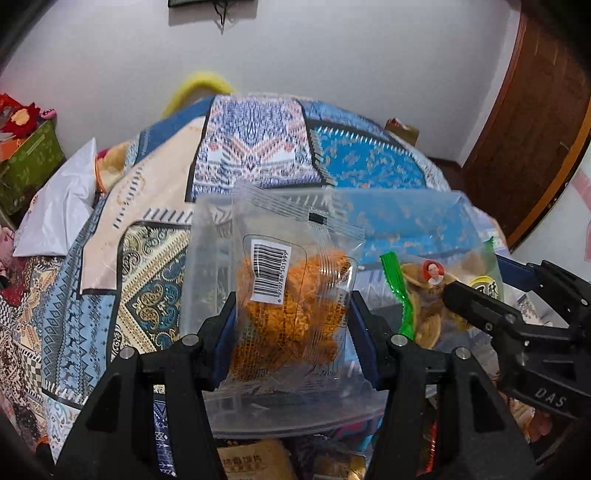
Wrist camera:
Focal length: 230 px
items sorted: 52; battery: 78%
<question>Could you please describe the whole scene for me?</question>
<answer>A clear plastic bin holding packaged snacks sits in front of a surface covered with a patterned, mostly blue patchwork cloth. Black gripper arms reach in from the bottom and right of the view. Behind them are a pale wall and a brown wooden door on the right.</answer>
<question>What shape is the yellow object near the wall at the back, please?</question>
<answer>The visible part is curved like an arch.</answer>
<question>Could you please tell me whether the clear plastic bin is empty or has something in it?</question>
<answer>The clear plastic bin has packaged items in it.</answer>
<question>What's the z-distance of the spot at x=477, y=243 from the camera?</question>
<answer>~27.2 centimetres</answer>
<question>Find the depth of the bed at x=259, y=148.</question>
<answer>~30.9 centimetres</answer>
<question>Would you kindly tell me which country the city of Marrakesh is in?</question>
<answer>Marrakesh is in Morocco.</answer>
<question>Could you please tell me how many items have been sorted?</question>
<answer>52 items have been sorted.</answer>
